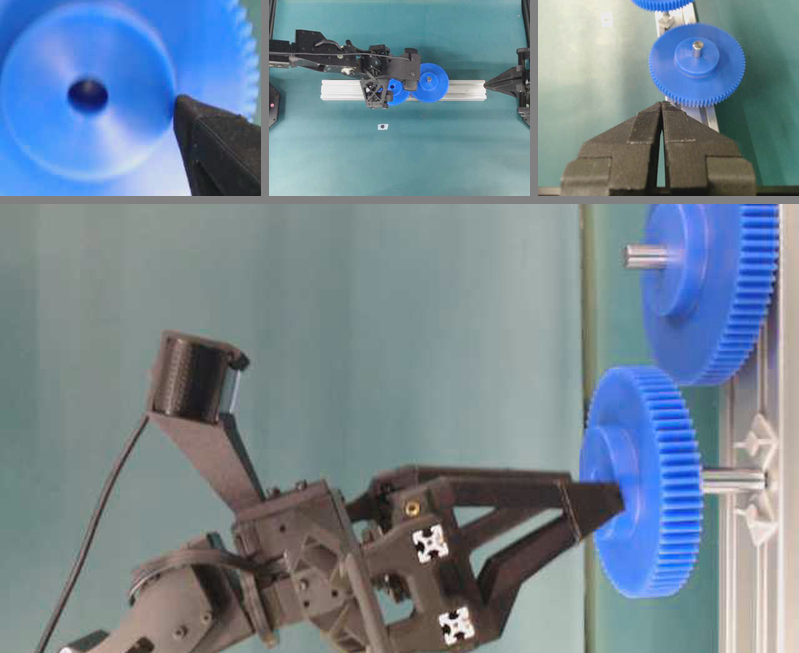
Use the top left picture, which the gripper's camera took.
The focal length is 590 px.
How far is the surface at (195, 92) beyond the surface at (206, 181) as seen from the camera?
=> ~1.1 inches
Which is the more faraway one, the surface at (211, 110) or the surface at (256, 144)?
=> The surface at (211, 110)
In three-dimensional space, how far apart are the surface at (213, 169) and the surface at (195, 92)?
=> ~1.9 inches
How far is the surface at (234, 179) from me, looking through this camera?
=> ~4.3 inches
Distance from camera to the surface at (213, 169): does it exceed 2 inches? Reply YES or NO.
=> YES
